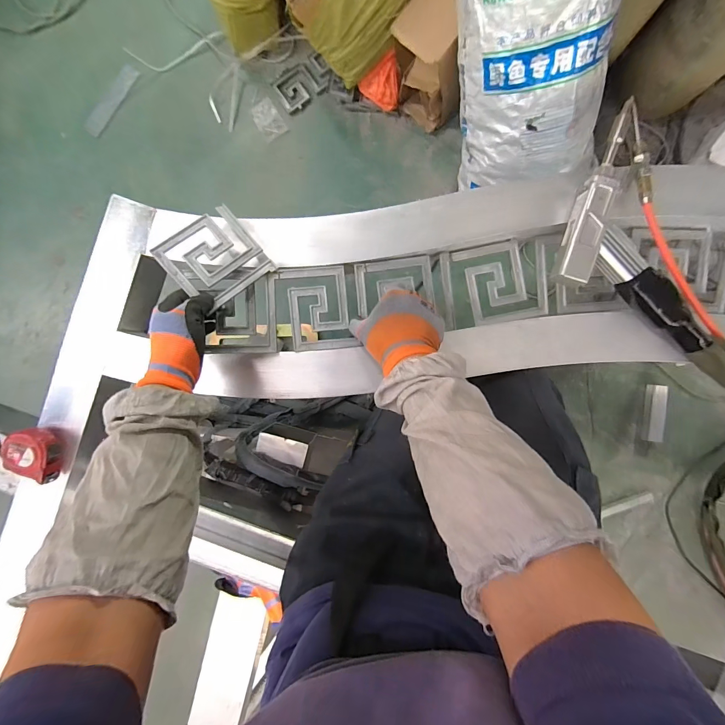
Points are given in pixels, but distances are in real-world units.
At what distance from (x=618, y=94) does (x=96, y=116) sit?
5.097 ft

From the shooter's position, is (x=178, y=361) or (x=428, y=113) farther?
(x=428, y=113)

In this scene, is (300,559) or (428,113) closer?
(300,559)

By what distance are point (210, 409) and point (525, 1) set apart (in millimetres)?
846

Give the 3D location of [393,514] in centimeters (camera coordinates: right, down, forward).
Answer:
(4.2, 20.6, 46.0)

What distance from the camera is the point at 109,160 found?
3.446 ft

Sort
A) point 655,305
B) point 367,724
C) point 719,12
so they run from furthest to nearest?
point 719,12 → point 655,305 → point 367,724

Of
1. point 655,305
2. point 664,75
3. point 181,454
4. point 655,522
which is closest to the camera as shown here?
point 181,454

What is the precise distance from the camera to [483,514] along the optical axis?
241 mm

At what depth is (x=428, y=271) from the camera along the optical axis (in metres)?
0.500

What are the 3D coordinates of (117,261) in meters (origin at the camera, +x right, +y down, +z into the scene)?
(-0.359, -0.149, 0.496)

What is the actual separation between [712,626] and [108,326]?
5.531ft

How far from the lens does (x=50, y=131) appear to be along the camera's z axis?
106.0 centimetres

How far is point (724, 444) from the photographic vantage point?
0.953 metres

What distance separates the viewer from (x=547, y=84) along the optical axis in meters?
0.667

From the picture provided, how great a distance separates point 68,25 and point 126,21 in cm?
18.0

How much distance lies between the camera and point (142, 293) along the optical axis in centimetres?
52.3

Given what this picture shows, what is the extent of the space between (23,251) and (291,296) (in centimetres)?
123.0

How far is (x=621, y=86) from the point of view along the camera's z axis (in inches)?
37.23

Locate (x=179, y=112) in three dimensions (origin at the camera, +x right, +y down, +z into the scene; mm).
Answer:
(-560, -764, 1035)

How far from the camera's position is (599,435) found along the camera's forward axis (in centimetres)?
102.3

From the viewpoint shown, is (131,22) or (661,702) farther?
(131,22)

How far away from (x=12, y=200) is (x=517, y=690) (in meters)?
1.622
